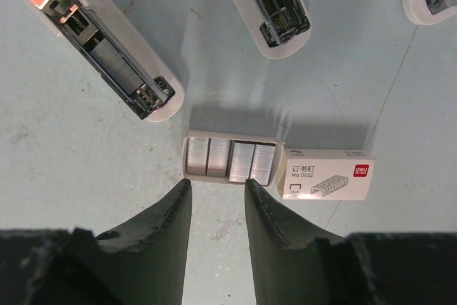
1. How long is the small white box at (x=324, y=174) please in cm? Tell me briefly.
5.6 centimeters or so.
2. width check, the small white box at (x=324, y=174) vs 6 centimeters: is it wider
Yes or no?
No.
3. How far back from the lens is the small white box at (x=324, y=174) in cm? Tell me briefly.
16.5 centimeters, roughly.
